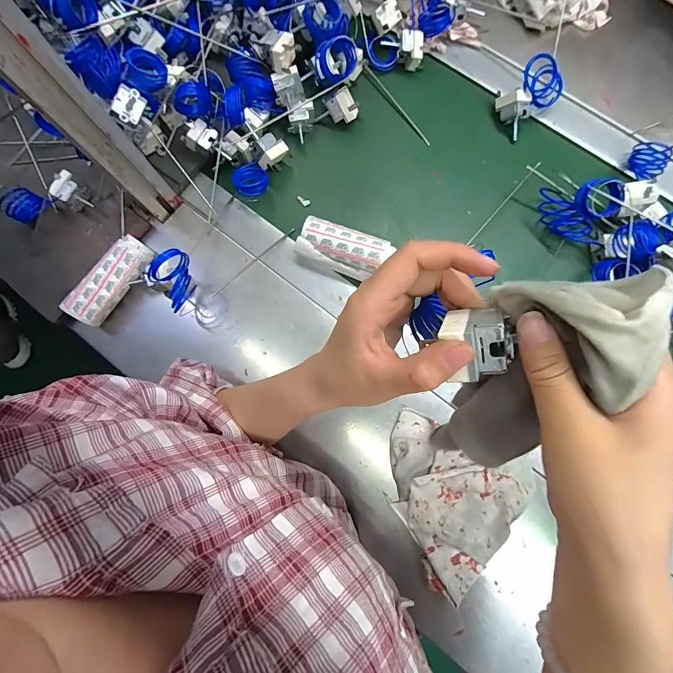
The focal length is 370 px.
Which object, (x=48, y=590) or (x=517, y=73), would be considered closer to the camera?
(x=48, y=590)

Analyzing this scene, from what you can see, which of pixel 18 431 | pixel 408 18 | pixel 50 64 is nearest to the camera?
pixel 18 431

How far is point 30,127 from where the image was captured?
0.482 meters

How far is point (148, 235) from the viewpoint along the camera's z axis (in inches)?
19.31

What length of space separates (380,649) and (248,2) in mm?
654

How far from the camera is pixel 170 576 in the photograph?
0.180 m

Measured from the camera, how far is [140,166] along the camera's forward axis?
0.413 m

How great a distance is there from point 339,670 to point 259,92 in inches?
22.39

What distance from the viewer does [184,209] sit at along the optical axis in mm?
502

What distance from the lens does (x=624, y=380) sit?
15.4cm

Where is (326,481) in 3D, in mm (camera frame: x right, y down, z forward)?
(-10, 140, 363)

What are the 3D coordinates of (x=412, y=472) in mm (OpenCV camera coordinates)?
(85, 152, 417)

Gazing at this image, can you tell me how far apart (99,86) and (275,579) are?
51.9 centimetres

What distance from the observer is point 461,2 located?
51.0 cm

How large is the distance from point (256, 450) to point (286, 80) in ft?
1.468

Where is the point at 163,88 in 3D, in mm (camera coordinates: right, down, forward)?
(-203, -291, 439)

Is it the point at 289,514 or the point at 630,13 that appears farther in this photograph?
the point at 630,13

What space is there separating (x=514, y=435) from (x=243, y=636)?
16.0 cm

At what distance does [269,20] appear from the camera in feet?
1.606

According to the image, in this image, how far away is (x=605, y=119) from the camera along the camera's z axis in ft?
1.618

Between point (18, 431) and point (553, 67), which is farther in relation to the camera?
point (553, 67)

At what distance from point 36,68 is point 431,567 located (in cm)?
57.5

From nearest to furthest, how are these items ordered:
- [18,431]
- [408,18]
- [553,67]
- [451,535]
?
[18,431] → [451,535] → [553,67] → [408,18]
